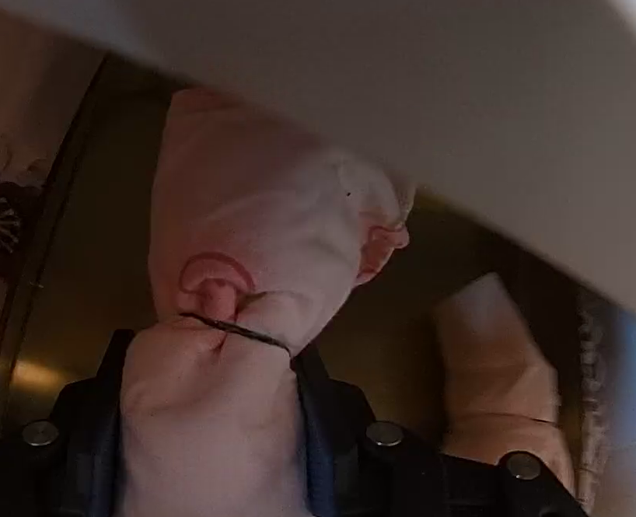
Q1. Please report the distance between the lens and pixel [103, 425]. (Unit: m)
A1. 0.074 m

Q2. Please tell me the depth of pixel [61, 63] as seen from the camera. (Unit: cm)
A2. 18.7 cm

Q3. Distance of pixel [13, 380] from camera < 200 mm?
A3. yes

